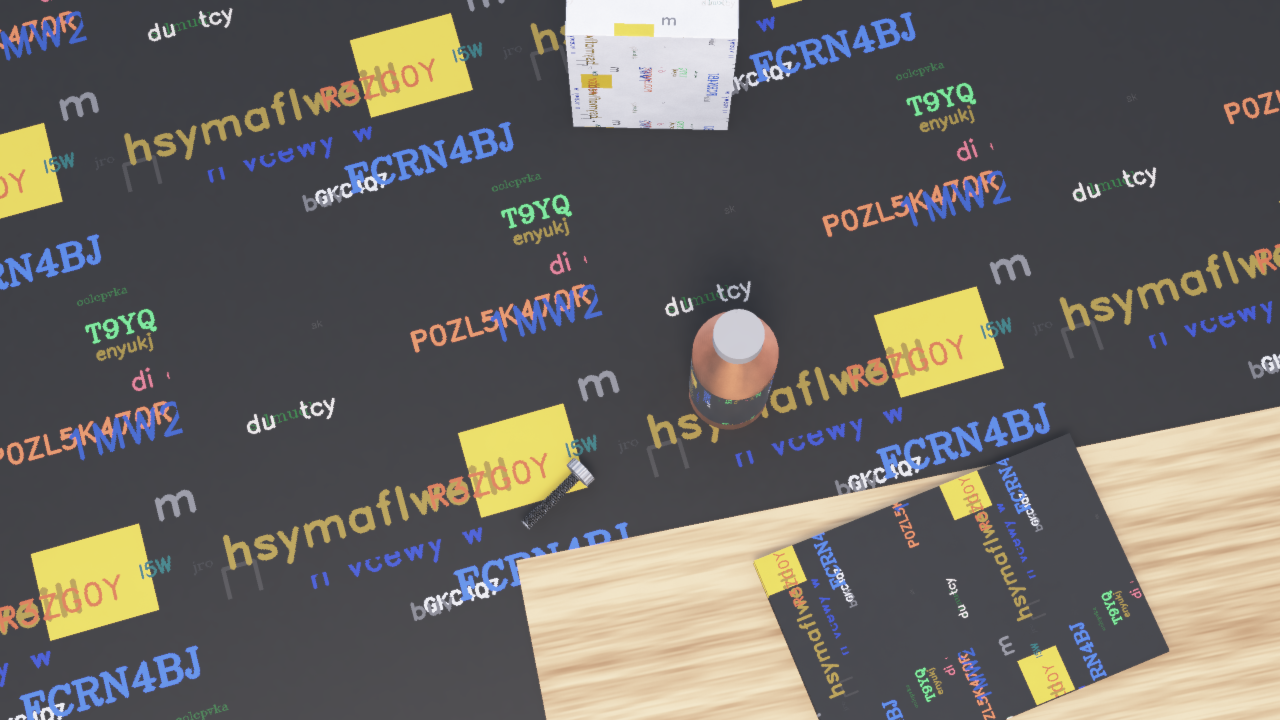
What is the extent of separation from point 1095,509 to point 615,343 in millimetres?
326

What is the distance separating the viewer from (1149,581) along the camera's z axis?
1343 mm

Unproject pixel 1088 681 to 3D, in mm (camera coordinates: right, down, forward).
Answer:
(280, 201, 1318)

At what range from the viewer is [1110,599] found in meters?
1.330

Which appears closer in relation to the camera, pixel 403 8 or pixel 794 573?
pixel 794 573

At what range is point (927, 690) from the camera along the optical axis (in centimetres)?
131.7

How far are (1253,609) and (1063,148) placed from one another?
1.071ft

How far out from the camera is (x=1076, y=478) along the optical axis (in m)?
1.348

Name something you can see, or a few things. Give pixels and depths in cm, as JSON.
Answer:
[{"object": "bolt", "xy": [560, 491], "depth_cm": 134.4}]

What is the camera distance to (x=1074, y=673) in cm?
131.9

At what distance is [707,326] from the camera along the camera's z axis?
4.155 feet

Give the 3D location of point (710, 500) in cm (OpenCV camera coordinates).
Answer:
(4.5, 9.0, 135.6)

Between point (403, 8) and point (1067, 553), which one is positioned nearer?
point (1067, 553)

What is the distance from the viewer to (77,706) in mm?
1326

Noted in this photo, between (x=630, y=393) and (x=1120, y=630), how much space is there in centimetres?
34.5

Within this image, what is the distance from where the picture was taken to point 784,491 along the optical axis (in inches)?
53.45

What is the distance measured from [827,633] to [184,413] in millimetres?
438

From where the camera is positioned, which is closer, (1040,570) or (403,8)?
(1040,570)
